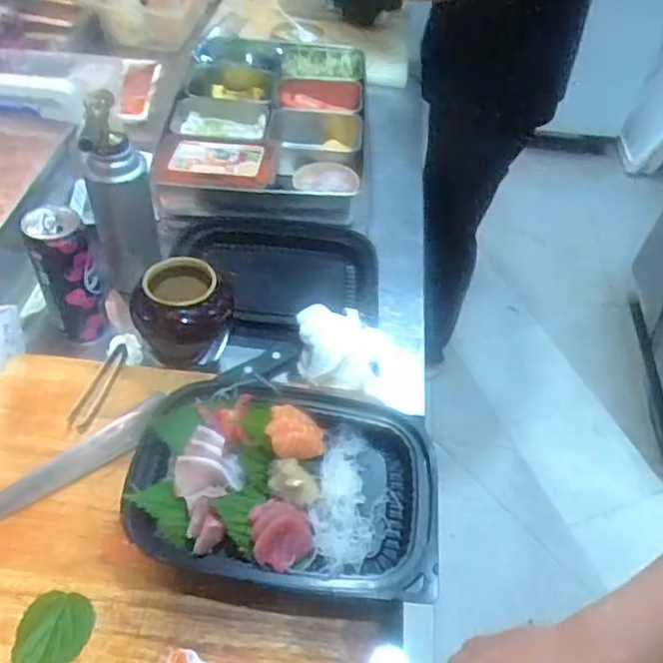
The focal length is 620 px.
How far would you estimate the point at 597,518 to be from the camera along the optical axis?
56.29 inches

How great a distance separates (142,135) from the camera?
95.8 centimetres

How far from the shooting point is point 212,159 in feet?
2.59

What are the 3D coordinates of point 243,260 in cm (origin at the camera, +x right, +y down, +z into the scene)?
(-10.9, -8.8, 76.8)

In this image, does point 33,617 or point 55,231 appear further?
point 55,231

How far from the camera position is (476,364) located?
1.74 metres

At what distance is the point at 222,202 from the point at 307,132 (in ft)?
0.72

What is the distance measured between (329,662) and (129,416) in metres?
0.27

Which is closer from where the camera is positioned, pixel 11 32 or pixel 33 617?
pixel 33 617

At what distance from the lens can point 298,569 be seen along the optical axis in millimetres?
482

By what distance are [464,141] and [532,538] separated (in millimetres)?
911

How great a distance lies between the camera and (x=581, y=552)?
135.2 cm

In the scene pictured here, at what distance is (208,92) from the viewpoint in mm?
946

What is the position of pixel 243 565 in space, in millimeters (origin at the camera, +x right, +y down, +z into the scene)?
(-68, 180, 479)

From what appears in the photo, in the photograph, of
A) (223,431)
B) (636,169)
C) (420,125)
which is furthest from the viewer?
(636,169)

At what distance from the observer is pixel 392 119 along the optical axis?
1.07 meters

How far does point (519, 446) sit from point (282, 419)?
3.871ft

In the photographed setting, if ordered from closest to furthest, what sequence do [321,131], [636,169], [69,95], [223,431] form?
1. [223,431]
2. [69,95]
3. [321,131]
4. [636,169]

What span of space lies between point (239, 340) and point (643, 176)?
2.03 metres

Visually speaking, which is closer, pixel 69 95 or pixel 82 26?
pixel 69 95

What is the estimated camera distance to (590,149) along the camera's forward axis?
2285 millimetres

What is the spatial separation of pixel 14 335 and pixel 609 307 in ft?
5.90

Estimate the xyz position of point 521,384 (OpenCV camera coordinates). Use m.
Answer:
(0.526, 0.148, 1.720)
